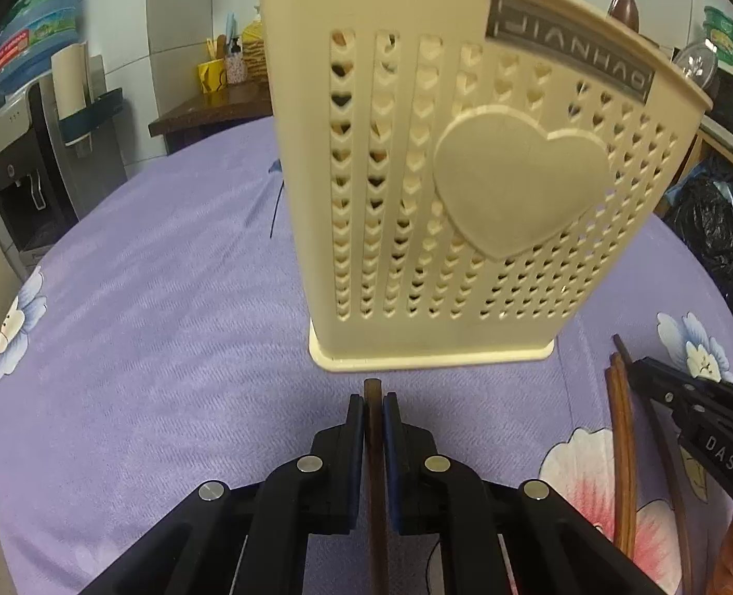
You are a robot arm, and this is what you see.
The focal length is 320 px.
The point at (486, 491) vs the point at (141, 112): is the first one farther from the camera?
No

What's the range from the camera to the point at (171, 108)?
Roughly 628 mm from the viewpoint.

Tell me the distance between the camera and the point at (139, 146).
Around 636 mm.

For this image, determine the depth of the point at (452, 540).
The camera is 46 mm from the point at (452, 540).

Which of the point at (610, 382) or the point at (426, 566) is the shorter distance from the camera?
Looks like the point at (426, 566).

